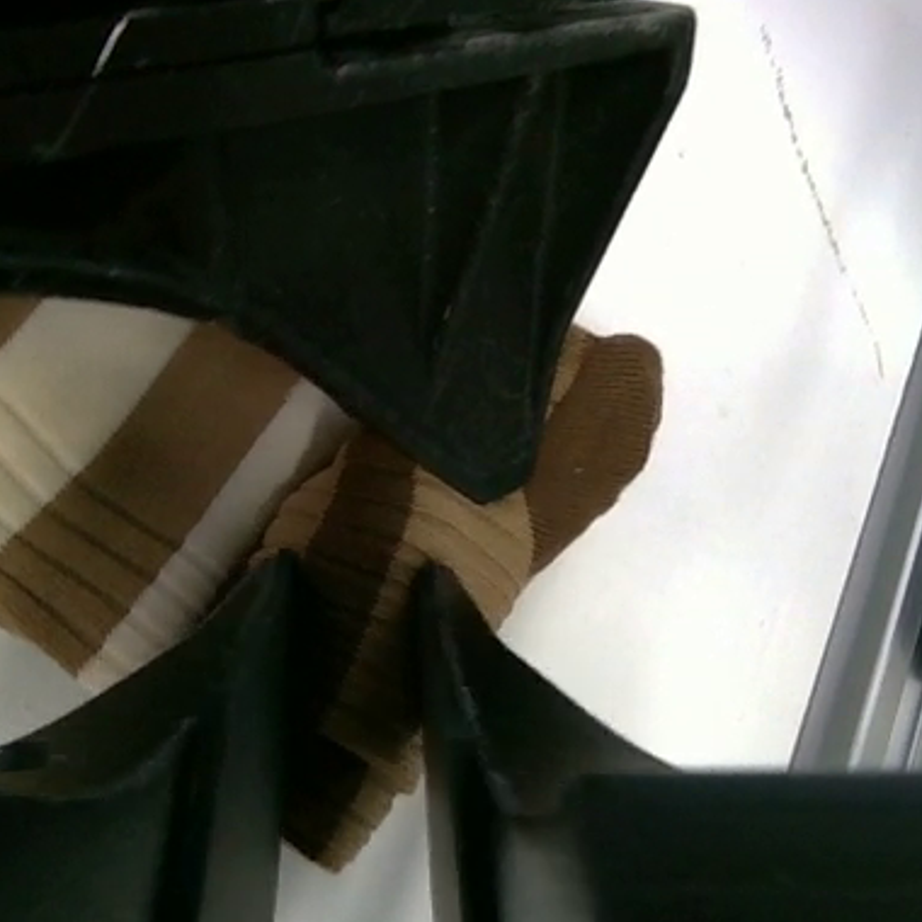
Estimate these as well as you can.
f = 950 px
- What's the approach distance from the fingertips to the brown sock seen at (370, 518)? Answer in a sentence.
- The approach-axis offset between the TCP and the brown sock seen at (370, 518) is 7 millimetres.
